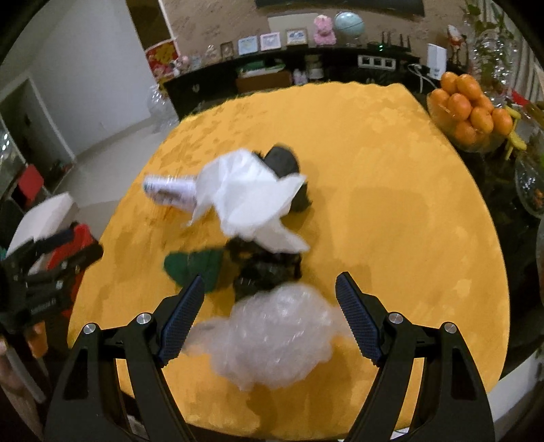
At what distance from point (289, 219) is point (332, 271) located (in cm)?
7.3

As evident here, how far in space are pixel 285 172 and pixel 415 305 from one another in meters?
0.169

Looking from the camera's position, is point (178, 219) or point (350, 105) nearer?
point (178, 219)

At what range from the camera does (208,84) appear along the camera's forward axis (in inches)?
44.05

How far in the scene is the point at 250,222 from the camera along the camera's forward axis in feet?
0.452

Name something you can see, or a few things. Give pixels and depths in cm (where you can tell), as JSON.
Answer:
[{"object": "green cloth-like scrap", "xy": [190, 264], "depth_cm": 17.4}, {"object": "clear crumpled plastic wad", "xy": [272, 344]}, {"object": "black crumpled bag", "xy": [268, 264], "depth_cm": 14.9}]

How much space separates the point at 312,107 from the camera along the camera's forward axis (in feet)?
1.280

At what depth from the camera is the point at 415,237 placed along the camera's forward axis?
7.01 inches

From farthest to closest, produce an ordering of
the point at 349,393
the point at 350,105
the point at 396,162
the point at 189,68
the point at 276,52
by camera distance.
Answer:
the point at 189,68 → the point at 276,52 → the point at 350,105 → the point at 396,162 → the point at 349,393

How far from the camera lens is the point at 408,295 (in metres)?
0.147

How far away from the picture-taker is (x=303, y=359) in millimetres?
110

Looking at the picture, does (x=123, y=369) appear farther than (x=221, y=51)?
No

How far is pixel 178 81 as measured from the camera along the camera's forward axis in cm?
108.1

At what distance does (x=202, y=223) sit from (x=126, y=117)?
2549mm

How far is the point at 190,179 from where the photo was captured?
22.1 centimetres

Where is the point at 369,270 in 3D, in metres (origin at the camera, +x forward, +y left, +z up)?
(0.172, -0.089, -0.042)

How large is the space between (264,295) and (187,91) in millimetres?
1506

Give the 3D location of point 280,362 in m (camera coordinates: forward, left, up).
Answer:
(0.108, -0.006, -0.085)
